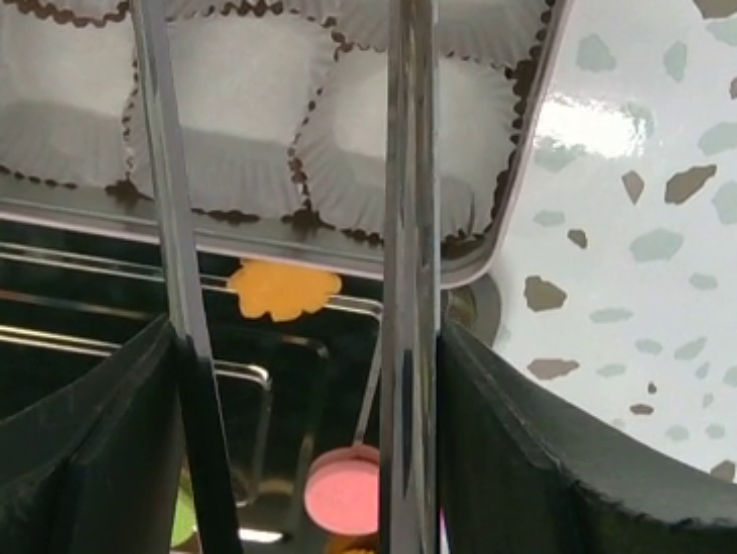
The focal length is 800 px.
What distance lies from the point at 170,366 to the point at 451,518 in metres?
0.049

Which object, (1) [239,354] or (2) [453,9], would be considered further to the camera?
(1) [239,354]

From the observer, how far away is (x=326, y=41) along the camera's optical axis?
0.238 metres

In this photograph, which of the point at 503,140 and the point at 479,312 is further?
the point at 479,312

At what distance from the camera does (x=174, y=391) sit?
0.126m

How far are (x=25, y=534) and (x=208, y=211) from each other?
0.687 ft

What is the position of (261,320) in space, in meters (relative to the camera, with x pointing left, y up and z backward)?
(0.045, -0.018, -0.333)

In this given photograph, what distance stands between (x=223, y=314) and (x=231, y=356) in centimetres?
2.3

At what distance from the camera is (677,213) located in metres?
0.307

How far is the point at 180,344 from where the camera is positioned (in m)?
0.126

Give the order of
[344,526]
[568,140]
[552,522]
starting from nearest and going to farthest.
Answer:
[552,522], [568,140], [344,526]

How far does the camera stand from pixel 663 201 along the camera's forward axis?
304mm

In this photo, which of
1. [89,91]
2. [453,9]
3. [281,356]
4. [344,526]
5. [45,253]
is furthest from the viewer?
[344,526]

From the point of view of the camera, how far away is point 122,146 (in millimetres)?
261

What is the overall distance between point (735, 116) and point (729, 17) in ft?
0.119

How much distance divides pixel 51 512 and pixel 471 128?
0.205 metres

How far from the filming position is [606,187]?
0.300 m

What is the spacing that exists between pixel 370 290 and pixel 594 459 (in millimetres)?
242

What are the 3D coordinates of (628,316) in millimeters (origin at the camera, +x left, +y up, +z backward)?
(-106, -16, -332)

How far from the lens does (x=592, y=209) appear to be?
305 millimetres

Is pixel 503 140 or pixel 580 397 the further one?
pixel 580 397

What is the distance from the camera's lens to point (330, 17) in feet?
0.767

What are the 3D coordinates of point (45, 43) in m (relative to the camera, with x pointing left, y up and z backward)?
(0.104, 0.075, -0.246)
